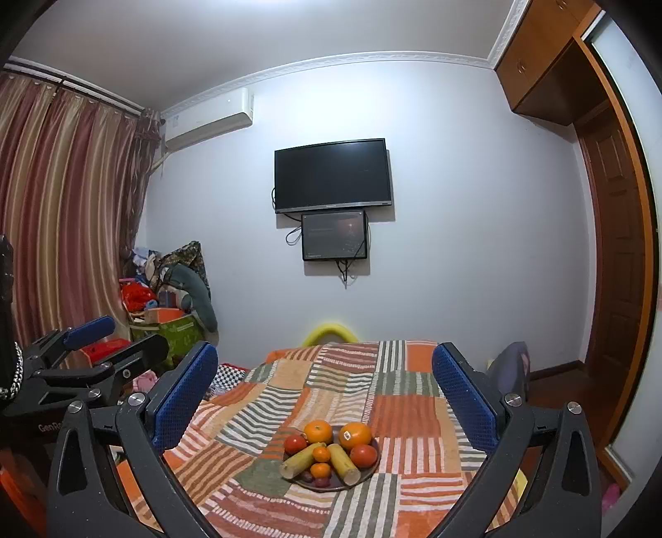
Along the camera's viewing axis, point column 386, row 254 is 1.53 m out.
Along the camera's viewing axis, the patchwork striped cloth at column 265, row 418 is 0.59 m out.
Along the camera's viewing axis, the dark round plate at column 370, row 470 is 0.36 m out.
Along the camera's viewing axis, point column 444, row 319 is 1.48 m out.
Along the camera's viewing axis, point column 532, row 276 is 1.32 m out.
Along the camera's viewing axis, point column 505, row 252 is 1.36 m out.
